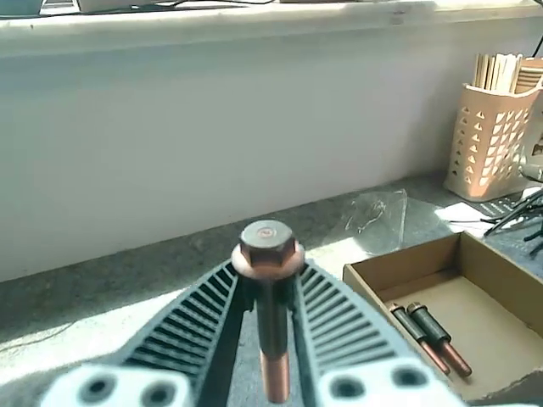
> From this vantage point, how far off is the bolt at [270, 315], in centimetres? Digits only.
11.4
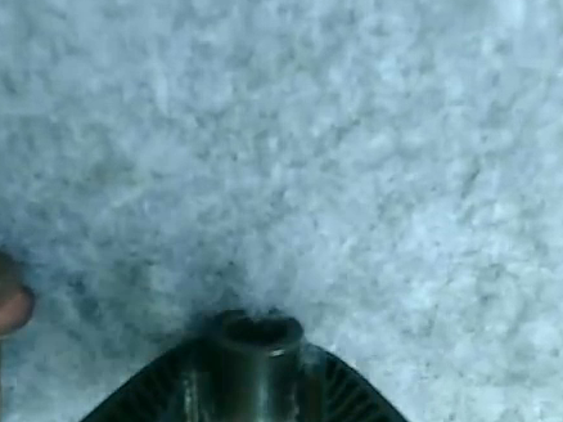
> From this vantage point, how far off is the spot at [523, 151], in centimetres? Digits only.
10.8
